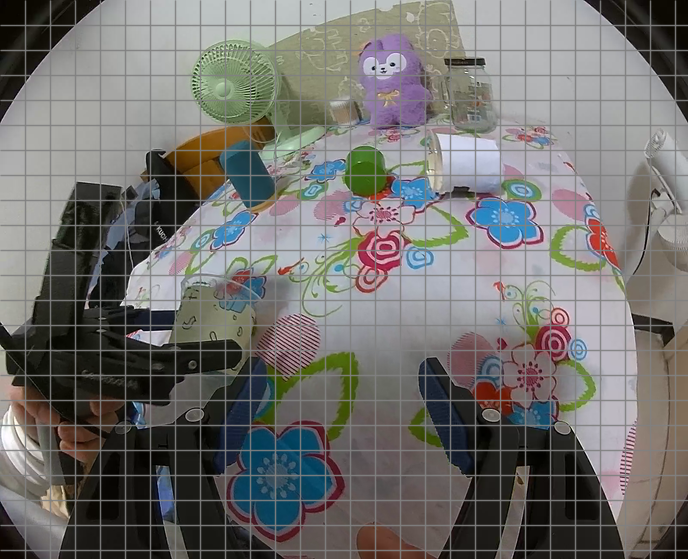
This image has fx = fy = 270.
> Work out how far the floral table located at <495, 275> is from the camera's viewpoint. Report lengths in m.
Approx. 0.185 m.
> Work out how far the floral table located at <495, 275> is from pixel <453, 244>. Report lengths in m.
Approx. 0.050 m.
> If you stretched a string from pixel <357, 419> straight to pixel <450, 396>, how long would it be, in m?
Approx. 0.088 m.
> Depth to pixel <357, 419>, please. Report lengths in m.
Approx. 0.154 m.
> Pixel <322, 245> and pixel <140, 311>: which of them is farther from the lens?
Pixel <322, 245>.
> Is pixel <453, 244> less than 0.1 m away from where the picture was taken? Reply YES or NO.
NO.
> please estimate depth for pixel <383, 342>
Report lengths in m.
Approx. 0.183 m.
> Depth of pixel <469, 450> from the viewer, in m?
Approx. 0.062 m.
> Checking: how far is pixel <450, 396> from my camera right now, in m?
Approx. 0.084 m.
